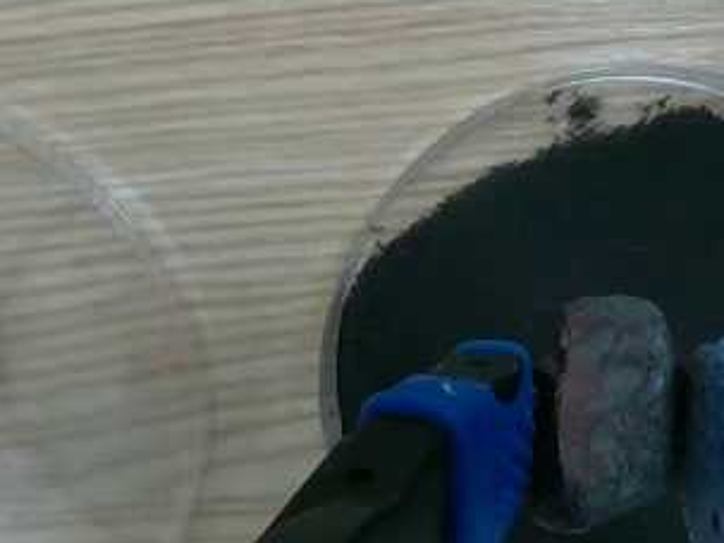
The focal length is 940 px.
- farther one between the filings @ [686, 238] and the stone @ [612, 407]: filings
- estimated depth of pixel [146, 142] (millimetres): 146
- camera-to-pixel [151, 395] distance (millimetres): 152
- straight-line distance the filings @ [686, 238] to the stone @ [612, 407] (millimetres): 36
